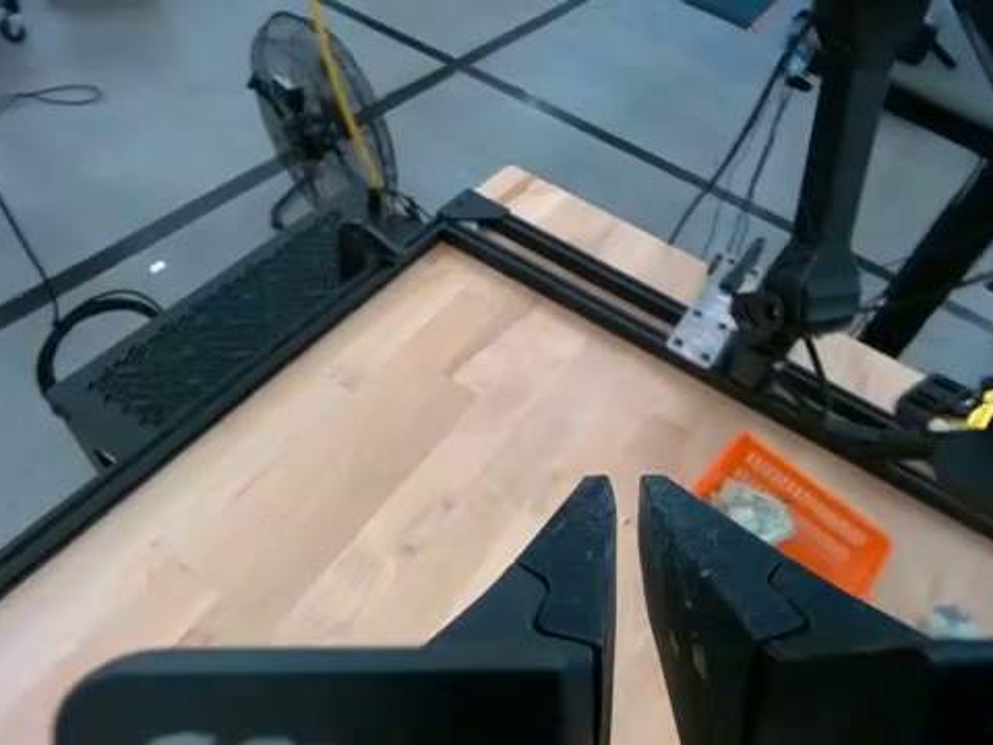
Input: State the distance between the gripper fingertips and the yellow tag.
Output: 444 mm
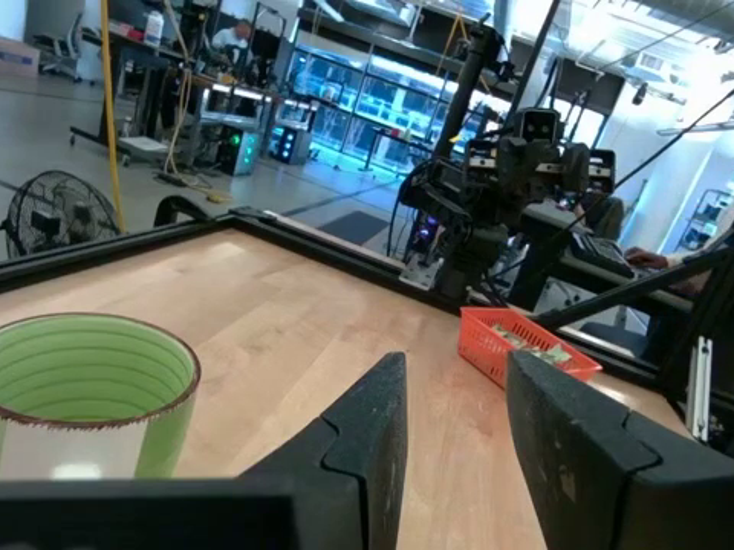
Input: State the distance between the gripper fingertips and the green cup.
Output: 218 mm
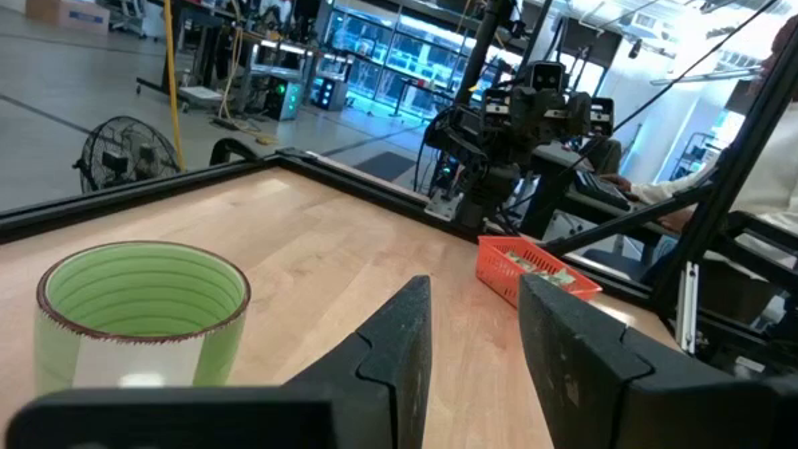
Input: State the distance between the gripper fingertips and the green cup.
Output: 218 mm
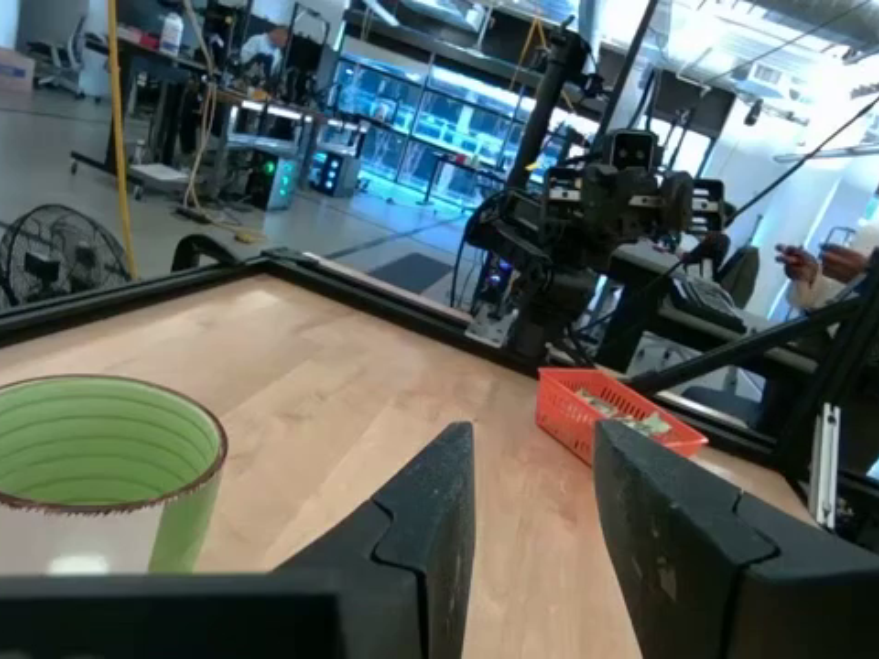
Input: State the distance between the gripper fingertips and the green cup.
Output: 218 mm
